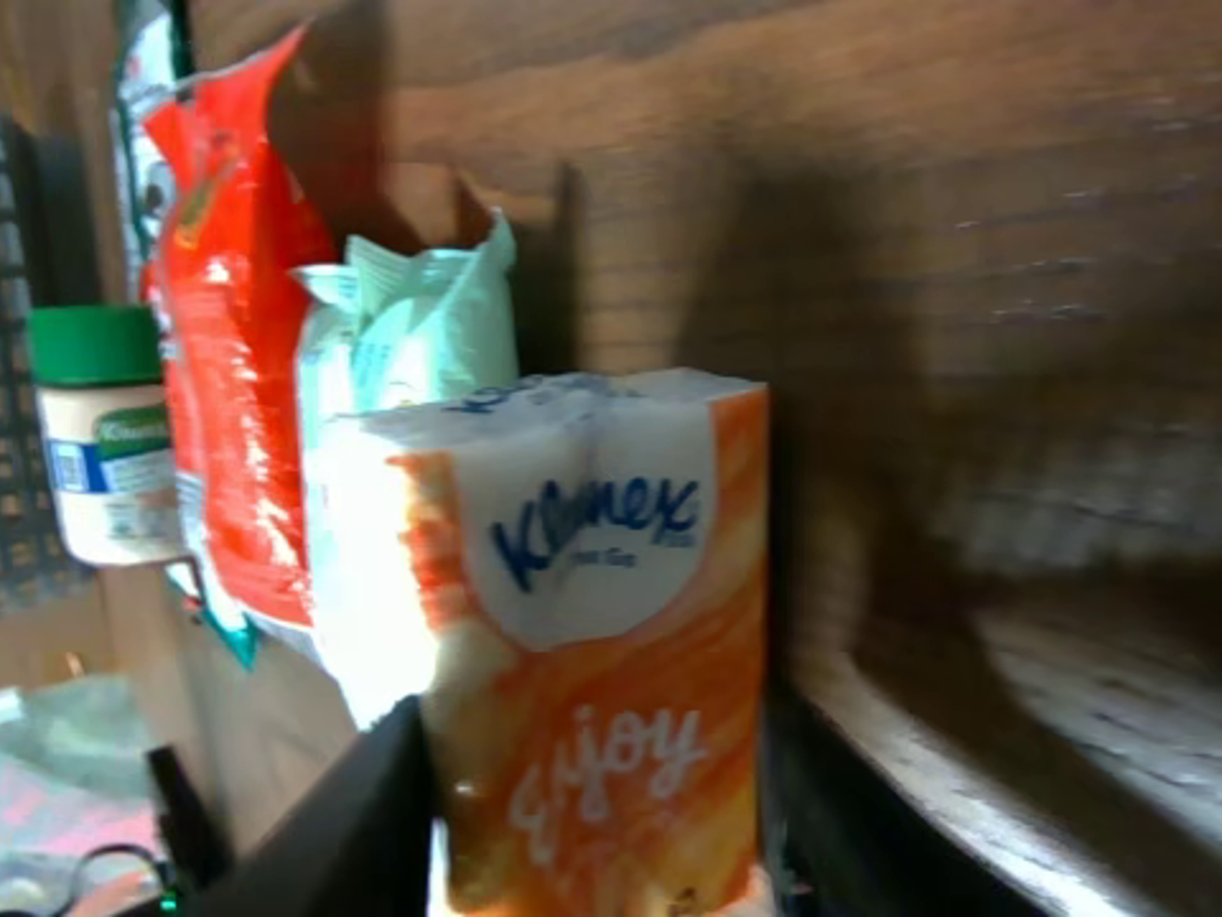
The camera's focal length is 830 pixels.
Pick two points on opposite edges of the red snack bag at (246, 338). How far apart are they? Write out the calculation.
True size ≈ 13.4 cm
Edges: (232, 68), (262, 617)
Apparent size = √((262 - 232)² + (617 - 68)²) = 550 px
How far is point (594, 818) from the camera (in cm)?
8.7
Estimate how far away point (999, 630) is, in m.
0.085
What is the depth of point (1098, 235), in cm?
7.2
